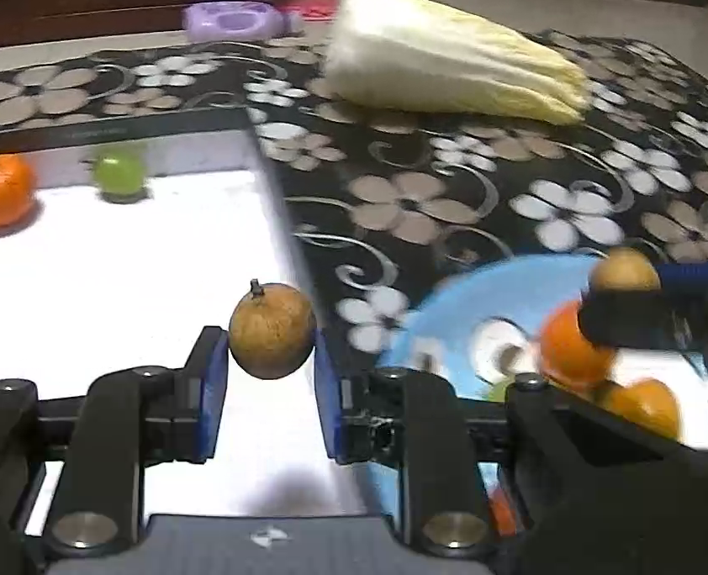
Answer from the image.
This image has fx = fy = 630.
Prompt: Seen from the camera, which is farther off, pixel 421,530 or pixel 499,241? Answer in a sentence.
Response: Between pixel 499,241 and pixel 421,530, the one that lies farther from the camera is pixel 499,241.

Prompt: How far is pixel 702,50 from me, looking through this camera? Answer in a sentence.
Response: Looking through the camera, pixel 702,50 is about 215.3 cm away.

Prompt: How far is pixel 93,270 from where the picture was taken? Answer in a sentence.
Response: Along the camera's viewing axis, pixel 93,270 is 29.8 cm out.

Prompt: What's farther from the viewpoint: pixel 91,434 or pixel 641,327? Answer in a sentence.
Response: Depth comparison of pixel 91,434 and pixel 641,327: the farther is pixel 641,327.

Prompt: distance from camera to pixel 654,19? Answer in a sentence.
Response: Pixel 654,19 is at a depth of 235.3 cm.

